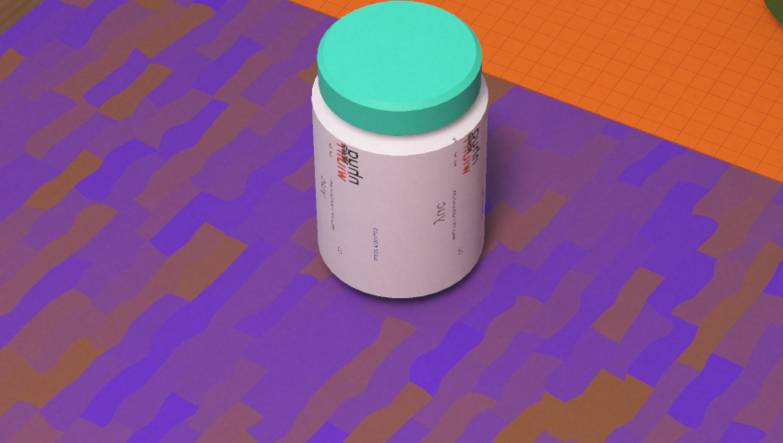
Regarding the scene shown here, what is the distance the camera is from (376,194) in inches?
31.26

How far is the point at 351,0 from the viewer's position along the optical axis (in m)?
0.953

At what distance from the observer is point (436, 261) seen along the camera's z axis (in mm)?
820

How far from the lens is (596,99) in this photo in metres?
0.910

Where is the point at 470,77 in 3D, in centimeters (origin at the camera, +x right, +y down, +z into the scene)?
(2.6, -4.8, 77.8)

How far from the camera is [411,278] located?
2.700 feet

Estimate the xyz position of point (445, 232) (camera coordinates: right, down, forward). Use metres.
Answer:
(0.019, 0.004, 0.812)

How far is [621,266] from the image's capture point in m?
0.848

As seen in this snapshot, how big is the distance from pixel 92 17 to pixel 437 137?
0.729 ft

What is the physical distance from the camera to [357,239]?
32.06 inches

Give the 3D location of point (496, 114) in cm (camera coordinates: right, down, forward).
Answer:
(4.1, -4.1, 90.5)

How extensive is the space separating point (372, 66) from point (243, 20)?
17.6 cm

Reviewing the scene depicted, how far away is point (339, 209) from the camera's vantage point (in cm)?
81.0

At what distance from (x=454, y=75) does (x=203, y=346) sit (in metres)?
0.136

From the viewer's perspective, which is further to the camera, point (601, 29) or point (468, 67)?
point (601, 29)

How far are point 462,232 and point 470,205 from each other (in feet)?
0.036

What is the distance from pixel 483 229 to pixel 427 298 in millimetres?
32

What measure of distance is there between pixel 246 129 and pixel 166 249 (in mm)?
69

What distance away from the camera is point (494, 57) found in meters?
0.928

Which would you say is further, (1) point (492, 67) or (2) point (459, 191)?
(1) point (492, 67)

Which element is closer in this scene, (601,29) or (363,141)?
(363,141)
